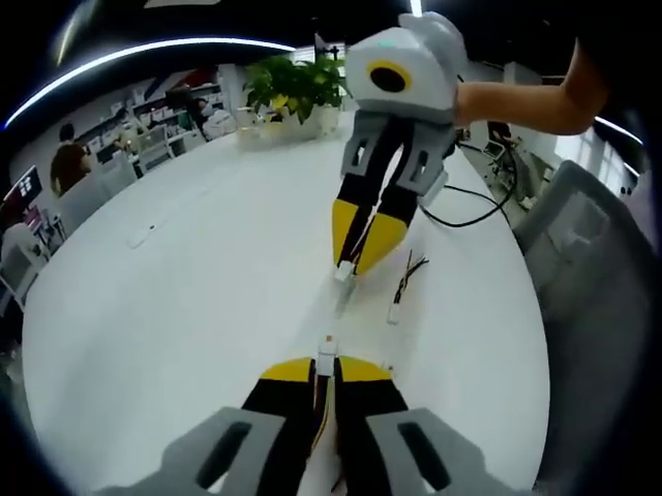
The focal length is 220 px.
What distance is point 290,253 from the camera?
23.5 cm

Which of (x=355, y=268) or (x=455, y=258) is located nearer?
(x=355, y=268)

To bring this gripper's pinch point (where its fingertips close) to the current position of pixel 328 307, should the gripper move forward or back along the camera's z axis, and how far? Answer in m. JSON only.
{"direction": "forward", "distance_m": 0.058}

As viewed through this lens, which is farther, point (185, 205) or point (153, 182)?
point (153, 182)

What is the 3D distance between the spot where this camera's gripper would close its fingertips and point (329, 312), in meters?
0.06

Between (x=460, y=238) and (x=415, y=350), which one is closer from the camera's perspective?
(x=415, y=350)

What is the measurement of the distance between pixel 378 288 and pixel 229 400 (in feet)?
0.52

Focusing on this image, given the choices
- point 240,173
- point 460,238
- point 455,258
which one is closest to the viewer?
point 455,258

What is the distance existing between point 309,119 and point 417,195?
622 millimetres

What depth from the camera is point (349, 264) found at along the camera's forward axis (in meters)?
0.16

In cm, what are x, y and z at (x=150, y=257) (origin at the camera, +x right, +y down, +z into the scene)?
(-25.6, 0.3, 23.7)

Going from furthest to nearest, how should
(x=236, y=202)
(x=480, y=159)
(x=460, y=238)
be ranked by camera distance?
(x=480, y=159)
(x=236, y=202)
(x=460, y=238)

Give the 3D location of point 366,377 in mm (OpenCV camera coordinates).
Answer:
(16, 51, 80)

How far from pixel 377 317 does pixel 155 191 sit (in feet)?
2.07

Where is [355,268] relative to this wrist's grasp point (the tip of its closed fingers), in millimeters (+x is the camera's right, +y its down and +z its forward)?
(22, -41, 33)

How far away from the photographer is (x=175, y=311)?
0.574 feet

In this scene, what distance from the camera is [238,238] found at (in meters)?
0.26

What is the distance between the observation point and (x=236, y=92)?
13.223 feet

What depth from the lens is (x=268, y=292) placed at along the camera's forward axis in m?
0.20

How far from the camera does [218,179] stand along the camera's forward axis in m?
0.43

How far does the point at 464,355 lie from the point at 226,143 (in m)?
1.05

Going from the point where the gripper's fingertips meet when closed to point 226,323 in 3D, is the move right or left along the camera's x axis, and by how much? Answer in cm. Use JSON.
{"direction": "left", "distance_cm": 8.7}

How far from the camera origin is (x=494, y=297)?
0.580ft

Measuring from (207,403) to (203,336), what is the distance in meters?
0.06

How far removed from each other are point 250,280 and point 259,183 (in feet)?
0.82

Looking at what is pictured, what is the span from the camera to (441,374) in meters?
0.13

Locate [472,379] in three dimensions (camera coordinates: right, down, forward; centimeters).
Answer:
(11.1, 9.6, 12.1)
